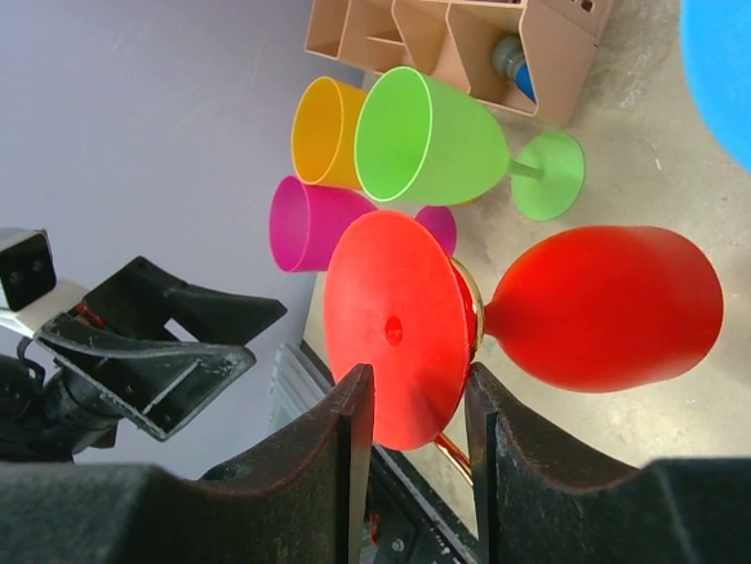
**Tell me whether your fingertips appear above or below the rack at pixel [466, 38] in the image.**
Below

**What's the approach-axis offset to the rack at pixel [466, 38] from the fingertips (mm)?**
Roughly 351 mm

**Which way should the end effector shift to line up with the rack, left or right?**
Right

